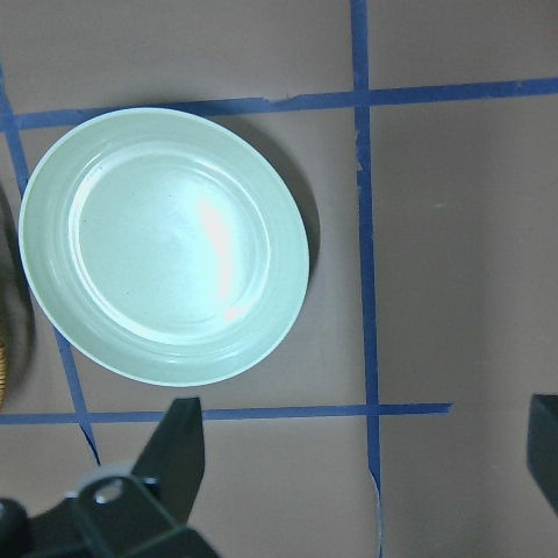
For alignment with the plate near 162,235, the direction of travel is left.
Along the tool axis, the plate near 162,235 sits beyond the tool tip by 0.228 m.
